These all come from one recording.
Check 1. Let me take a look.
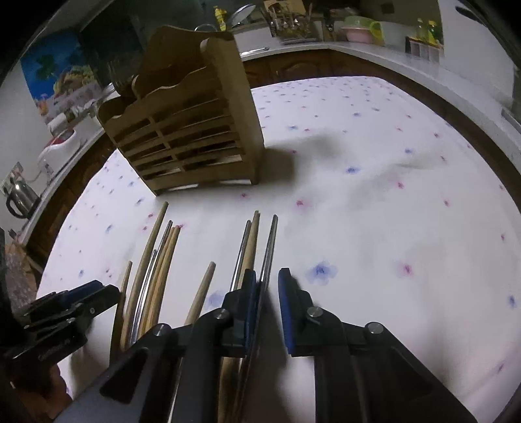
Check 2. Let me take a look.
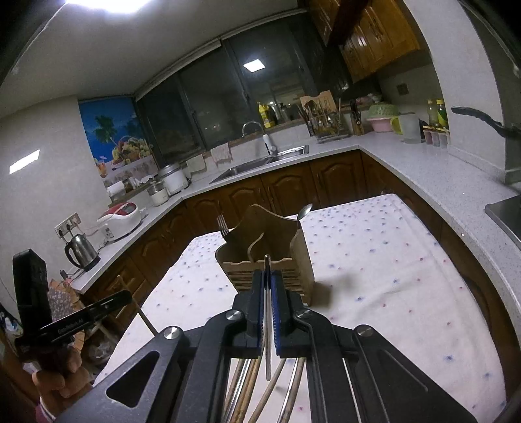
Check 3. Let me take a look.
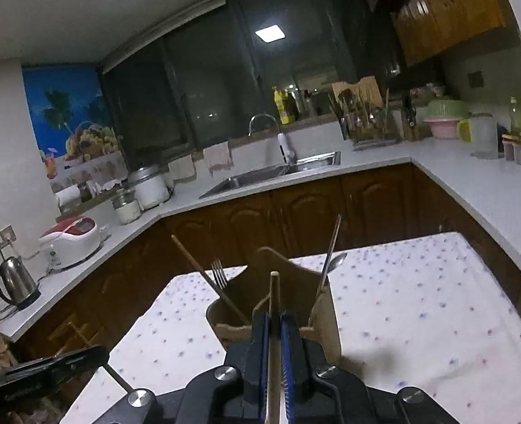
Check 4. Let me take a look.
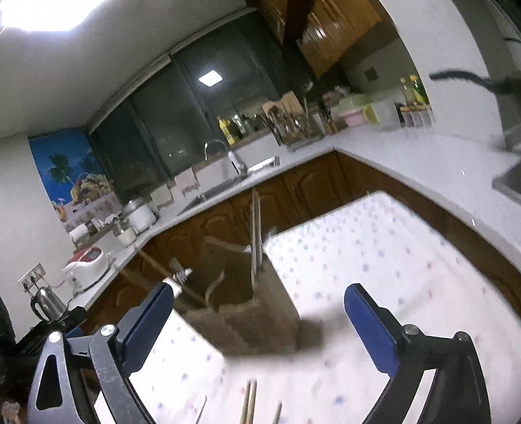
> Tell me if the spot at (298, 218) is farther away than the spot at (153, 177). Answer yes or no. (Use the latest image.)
No.
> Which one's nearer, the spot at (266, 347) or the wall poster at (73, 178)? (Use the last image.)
Of the spot at (266, 347) and the wall poster at (73, 178), the shallower in depth is the spot at (266, 347).
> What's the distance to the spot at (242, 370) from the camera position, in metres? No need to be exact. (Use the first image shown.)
The camera is separated from the spot at (242, 370) by 0.10 m.
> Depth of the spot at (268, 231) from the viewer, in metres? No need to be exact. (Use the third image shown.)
Looking through the camera, the spot at (268, 231) is about 1.49 m away.
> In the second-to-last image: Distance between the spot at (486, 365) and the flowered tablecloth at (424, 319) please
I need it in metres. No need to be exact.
Between the spot at (486, 365) and the flowered tablecloth at (424, 319), the distance is 0.13 m.
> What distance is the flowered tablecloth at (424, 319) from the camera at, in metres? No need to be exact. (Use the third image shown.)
The flowered tablecloth at (424, 319) lies at roughly 0.35 m from the camera.
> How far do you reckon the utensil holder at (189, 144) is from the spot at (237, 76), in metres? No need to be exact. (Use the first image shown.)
Straight-line distance, the utensil holder at (189, 144) to the spot at (237, 76): 0.07 m.
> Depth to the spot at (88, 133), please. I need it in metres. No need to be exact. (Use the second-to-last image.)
The spot at (88, 133) is at a depth of 1.95 m.
